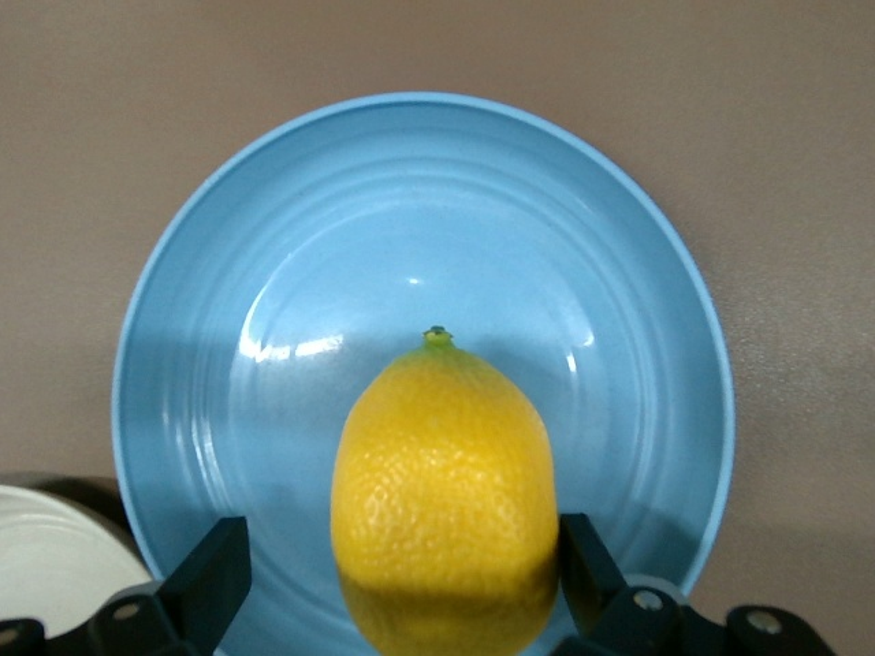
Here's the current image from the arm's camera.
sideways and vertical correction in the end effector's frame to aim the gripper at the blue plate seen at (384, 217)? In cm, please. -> left by 0.9cm; up by 9.6cm
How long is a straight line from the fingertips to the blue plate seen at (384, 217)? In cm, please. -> 10.2cm
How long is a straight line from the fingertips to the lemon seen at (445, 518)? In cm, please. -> 5.1cm
